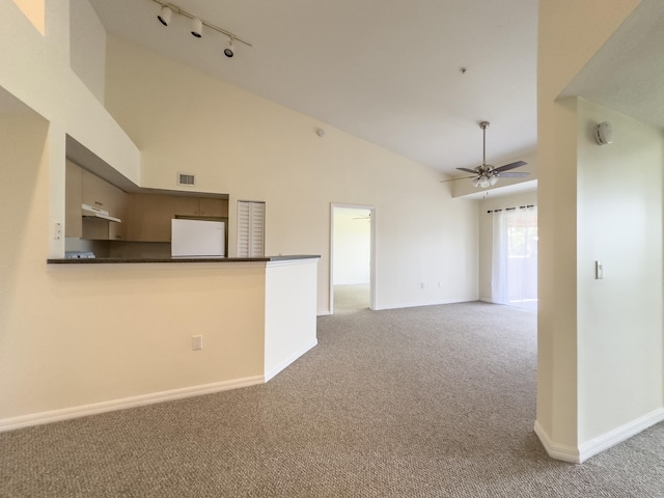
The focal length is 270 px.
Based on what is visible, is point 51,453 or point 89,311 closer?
point 51,453

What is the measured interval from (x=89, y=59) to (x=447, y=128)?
4.87m

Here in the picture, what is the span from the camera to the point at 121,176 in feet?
11.0

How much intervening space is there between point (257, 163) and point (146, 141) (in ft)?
5.08

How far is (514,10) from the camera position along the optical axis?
2287mm

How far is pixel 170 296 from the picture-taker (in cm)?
214

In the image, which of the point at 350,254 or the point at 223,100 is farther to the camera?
the point at 350,254

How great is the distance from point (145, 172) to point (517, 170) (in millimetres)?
6124

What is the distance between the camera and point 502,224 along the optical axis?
5895 millimetres

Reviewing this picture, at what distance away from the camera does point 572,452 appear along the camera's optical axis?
5.07 ft

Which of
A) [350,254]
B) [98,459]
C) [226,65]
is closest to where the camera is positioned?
[98,459]

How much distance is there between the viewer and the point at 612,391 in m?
1.69

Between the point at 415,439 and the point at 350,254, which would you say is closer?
the point at 415,439

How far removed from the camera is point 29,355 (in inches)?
72.2

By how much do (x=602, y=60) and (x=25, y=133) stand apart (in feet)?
11.3

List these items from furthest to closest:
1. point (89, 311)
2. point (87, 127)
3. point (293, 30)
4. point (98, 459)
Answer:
point (293, 30) > point (87, 127) > point (89, 311) > point (98, 459)

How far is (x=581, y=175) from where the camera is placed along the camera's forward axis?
1572 mm

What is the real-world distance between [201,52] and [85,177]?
222cm

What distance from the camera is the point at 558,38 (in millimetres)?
1529

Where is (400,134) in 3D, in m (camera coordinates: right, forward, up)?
(1.23, 4.82, 2.04)

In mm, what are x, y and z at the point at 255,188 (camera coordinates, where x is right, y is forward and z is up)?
(-1255, 4453, 999)

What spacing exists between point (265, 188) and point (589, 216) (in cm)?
401

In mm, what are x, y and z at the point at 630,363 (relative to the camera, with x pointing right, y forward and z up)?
(1947, 1767, -748)
